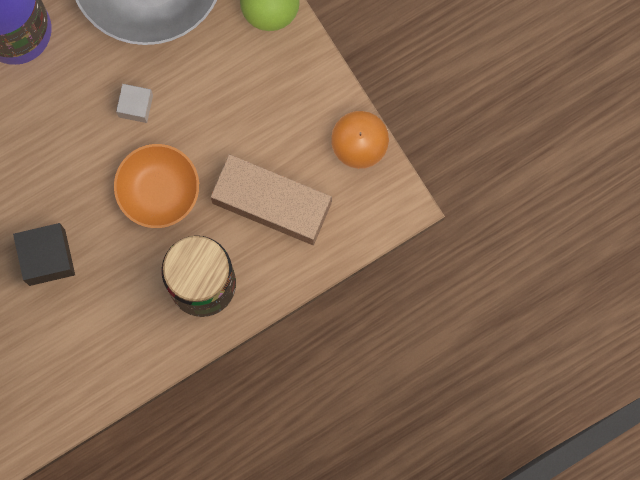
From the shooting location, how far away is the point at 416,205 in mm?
2778

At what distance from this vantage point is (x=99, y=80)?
2.80 metres

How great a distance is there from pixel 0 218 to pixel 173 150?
222mm

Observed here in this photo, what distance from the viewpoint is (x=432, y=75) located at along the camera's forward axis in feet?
11.24

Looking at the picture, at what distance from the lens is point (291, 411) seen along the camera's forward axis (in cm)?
335.8

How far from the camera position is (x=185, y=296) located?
8.596 feet

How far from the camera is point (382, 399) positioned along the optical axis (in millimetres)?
3360

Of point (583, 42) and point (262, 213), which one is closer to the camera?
point (262, 213)

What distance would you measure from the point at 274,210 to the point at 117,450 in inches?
29.48

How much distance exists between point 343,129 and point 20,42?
38.9 cm

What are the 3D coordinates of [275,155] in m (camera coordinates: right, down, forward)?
(-0.053, -0.101, 2.788)

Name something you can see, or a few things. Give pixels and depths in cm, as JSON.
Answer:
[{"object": "bowl", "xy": [156, 186], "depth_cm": 277.9}, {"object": "box", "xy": [271, 199], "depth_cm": 272.7}]

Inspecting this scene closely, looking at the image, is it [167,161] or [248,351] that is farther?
[248,351]

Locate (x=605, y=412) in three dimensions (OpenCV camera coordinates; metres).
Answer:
(0.410, 0.248, 3.356)

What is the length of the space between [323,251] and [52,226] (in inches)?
12.64

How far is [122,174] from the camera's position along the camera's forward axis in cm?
276.4

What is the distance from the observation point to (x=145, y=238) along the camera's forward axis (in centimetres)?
277.4
